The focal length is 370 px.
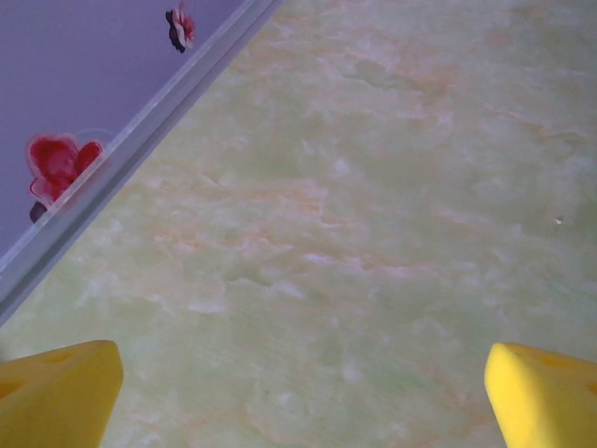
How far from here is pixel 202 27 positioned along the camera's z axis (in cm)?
37.9

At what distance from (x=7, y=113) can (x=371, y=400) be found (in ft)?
0.954

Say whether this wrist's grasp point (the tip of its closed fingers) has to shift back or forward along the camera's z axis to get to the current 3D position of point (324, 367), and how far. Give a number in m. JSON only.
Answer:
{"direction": "forward", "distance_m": 0.093}

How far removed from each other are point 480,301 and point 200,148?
208 millimetres

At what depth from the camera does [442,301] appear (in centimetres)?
20.2

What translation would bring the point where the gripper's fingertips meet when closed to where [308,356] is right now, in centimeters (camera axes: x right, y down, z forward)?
(0.4, 3.9, 9.6)

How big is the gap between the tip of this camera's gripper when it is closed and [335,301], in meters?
0.113

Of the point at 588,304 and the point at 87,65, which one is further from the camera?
the point at 87,65

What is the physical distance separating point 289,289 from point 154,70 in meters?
0.261

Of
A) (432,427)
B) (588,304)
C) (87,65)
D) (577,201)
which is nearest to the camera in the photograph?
(432,427)

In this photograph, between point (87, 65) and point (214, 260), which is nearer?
point (214, 260)

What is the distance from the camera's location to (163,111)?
1.025 feet

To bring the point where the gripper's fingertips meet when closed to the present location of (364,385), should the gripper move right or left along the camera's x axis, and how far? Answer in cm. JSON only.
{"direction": "right", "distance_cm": 3.2}

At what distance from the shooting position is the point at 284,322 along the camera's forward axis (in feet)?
0.660

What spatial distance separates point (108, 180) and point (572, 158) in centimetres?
32.7

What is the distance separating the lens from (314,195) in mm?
241

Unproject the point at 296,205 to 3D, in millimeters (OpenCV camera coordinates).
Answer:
(-2, -12, 238)

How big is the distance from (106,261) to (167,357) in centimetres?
7.5

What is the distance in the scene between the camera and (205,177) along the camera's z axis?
9.97 inches

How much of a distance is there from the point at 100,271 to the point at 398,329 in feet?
0.587

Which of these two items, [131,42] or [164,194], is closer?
[164,194]

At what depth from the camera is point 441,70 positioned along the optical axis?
0.963ft

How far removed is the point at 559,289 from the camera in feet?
0.658

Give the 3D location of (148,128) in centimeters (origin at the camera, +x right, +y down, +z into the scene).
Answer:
(-12.5, -7.9, 30.3)

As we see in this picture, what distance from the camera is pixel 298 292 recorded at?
209mm

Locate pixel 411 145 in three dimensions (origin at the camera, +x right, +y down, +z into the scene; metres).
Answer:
(0.080, -0.055, 0.257)

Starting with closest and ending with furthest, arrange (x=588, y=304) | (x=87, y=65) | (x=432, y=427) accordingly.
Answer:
(x=432, y=427) → (x=588, y=304) → (x=87, y=65)
